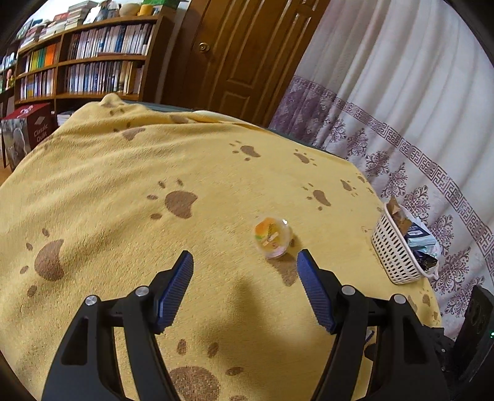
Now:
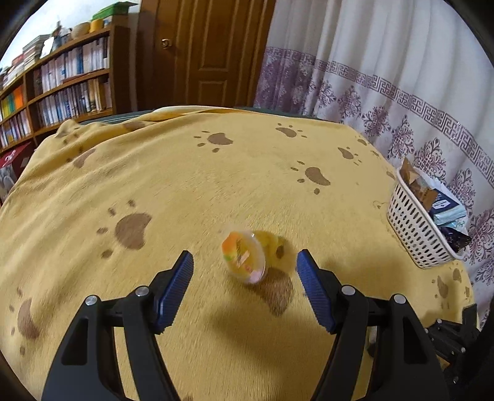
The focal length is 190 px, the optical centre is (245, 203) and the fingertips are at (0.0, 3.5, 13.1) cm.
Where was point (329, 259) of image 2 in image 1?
[324, 264]
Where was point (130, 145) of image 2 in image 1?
[176, 135]
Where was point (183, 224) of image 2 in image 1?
[222, 209]
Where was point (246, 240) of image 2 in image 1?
[277, 225]
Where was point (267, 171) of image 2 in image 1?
[285, 185]
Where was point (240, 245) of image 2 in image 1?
[271, 228]
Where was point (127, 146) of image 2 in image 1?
[173, 135]
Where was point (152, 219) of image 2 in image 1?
[197, 199]
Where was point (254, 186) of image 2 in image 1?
[274, 194]
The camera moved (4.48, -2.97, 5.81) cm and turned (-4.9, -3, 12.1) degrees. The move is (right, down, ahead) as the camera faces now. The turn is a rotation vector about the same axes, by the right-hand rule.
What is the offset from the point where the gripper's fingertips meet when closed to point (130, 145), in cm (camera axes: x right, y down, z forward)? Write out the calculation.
Same point in image 1: (176, 135)
Lens distortion: too large to triangulate
Depth ≈ 24.0 cm
Right of the camera ≈ -17.3 cm
Down from the camera ≈ -8.8 cm
From the fingertips = (right, down, depth) - fingertips = (-17.3, -8.8, 24.0) - (0.0, 3.5, 13.1) = (-17.3, -12.3, 10.9) cm
Is that point where the fingertips would close? no
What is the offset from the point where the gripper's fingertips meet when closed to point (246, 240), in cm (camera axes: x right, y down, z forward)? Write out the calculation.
Same point in image 1: (277, 225)
Lens distortion: small
With the camera's turn undone = (277, 225) rotated by (4.9, 3, -12.1) degrees = (289, 201)
Disparity in x = 289 - 246 = 43 px
Pixels from centre = 289 - 245 = 44 px
Depth = (focal length * move right - pixels from centre * move ahead) / disparity = (190 * 4.48 - 44 * 5.81) / 43 = (851.2 - 255.64) / 43 = 595.56 / 43 = 13.9 cm
Right of the camera = (x - centre x) * depth / focal length = (246 - 245) * 13.9 / 190 = 0.1 cm
Down from the camera = (y - centre y) * depth / focal length = (240 - 203) * 13.9 / 190 = 2.7 cm
From the fingertips = (right, down, depth) - fingertips = (0.1, 2.7, 13.9) - (0.0, 3.5, 13.1) = (0.1, -0.8, 0.8) cm
Is that point where the fingertips would close? maybe
